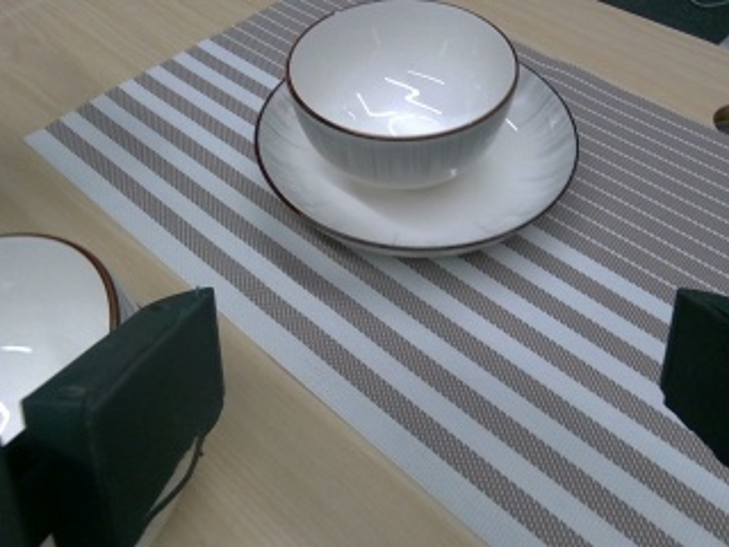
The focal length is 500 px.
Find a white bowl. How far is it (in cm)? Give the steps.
Position in the image: (404, 67)
Endpoints: (292, 94), (511, 94)
Size in the image = 511 - 292 = 219 px
True size ≈ 10.6 cm
Distance = focal length · true size / size in the image = 500 · 10.6 / 219 = 24.2 cm
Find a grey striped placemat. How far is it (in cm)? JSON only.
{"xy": [481, 356], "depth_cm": 23.8}
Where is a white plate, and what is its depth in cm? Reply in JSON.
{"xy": [447, 219], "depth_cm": 27.5}
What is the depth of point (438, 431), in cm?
21.8
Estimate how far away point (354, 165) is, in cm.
24.1
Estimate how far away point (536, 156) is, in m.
0.296
